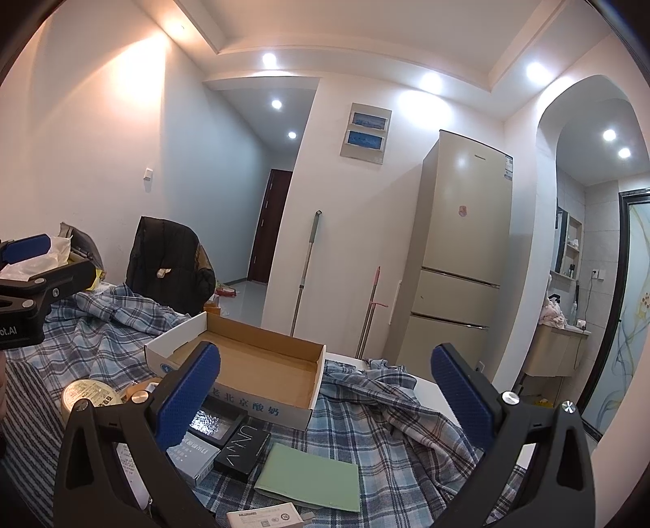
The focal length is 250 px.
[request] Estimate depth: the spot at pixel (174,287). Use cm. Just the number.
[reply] 136
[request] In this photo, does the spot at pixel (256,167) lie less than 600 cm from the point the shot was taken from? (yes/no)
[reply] yes
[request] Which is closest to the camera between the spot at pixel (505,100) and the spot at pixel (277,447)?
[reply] spot at pixel (277,447)
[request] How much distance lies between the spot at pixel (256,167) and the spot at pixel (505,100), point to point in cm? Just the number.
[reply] 369
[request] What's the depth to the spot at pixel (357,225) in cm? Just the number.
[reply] 174
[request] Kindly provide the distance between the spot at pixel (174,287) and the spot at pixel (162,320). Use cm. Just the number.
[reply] 114
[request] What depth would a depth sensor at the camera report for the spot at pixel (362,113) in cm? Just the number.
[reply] 167
